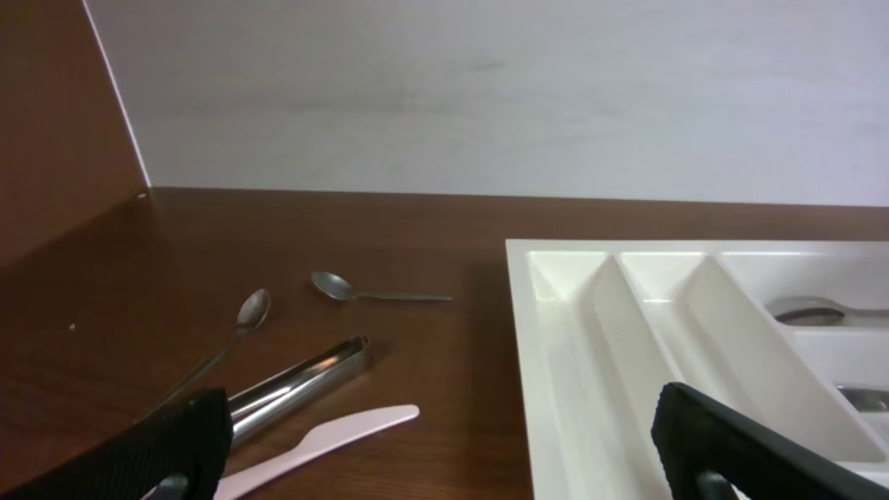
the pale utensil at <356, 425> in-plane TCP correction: left 0.058 m / down 0.161 m
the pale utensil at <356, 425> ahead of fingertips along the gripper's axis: 0.144 m
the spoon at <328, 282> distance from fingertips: 0.344 m
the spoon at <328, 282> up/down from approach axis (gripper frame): down 0.140 m
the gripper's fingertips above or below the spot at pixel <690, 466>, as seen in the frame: above
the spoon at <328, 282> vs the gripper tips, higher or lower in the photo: higher
